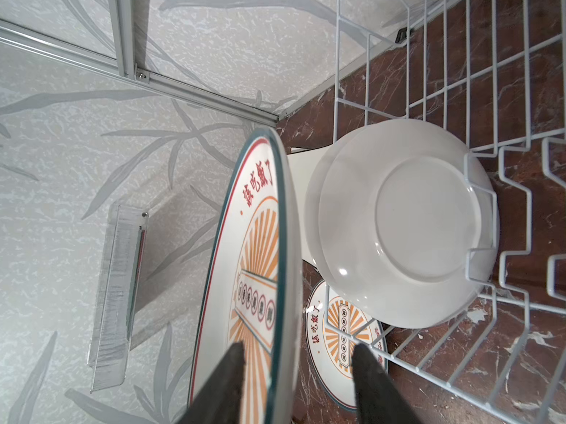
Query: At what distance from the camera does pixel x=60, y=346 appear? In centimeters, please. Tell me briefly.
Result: The z-distance from the camera to pixel x=60, y=346 is 57.0 cm.
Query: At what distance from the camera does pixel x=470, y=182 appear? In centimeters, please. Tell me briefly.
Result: The z-distance from the camera to pixel x=470, y=182 is 22.4 cm.
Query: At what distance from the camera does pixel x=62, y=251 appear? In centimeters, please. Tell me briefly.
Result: The z-distance from the camera to pixel x=62, y=251 is 57.2 cm.
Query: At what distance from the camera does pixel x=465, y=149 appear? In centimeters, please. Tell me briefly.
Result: The z-distance from the camera to pixel x=465, y=149 is 24.3 cm.
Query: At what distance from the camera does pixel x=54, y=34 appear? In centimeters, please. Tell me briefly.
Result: The z-distance from the camera to pixel x=54, y=34 is 53.2 cm.
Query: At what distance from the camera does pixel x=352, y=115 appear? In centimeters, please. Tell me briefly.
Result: The z-distance from the camera to pixel x=352, y=115 is 46.5 cm.
